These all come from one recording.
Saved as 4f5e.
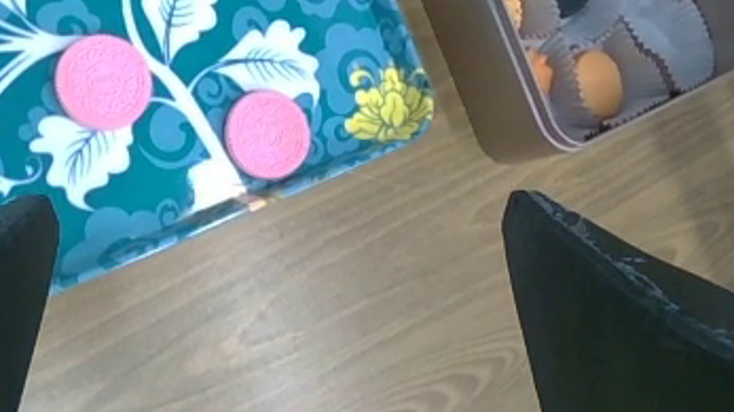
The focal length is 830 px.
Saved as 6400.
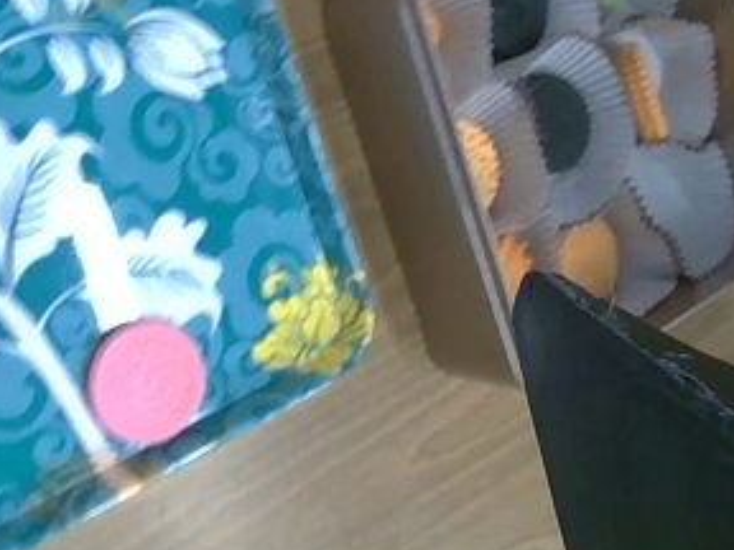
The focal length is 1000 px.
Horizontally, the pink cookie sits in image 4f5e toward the left.
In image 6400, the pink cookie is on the left.
